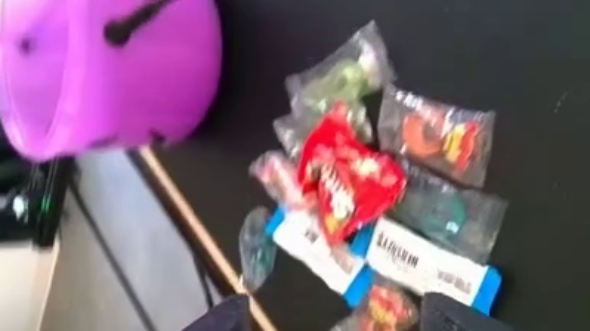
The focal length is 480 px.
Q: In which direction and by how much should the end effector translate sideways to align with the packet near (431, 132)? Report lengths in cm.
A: Right by 6.4 cm
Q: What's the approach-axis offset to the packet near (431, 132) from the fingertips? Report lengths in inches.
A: 6.9 in
